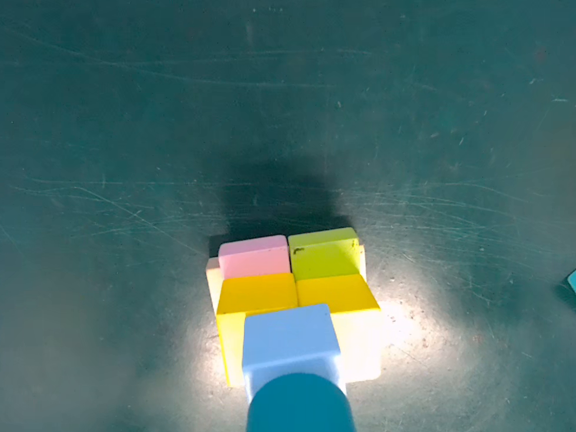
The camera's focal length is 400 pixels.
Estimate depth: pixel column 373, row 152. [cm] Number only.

18.9

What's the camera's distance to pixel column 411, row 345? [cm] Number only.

21.9

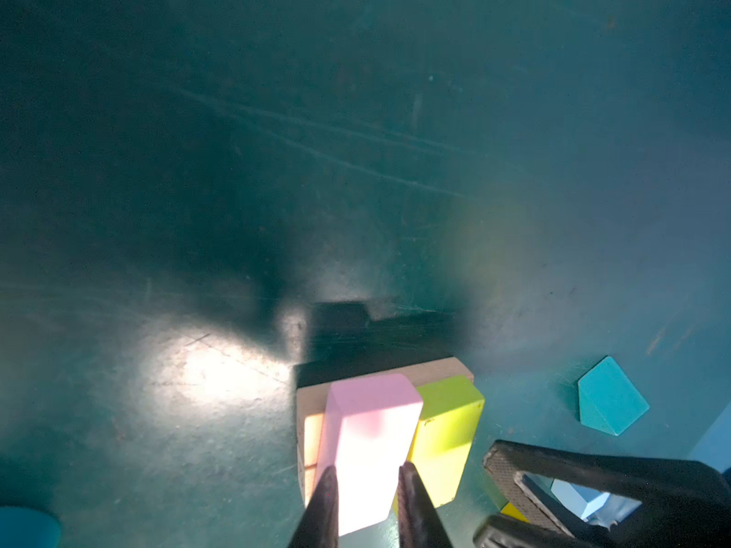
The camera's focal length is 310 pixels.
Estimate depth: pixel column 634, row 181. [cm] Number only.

14.8

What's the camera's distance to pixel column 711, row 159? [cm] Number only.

16.5

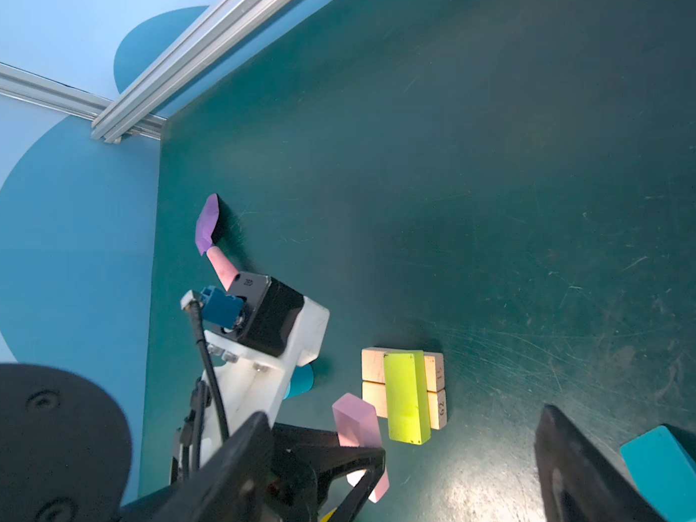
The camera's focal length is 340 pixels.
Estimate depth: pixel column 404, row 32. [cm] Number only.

30.6

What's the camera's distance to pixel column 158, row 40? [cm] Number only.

49.8

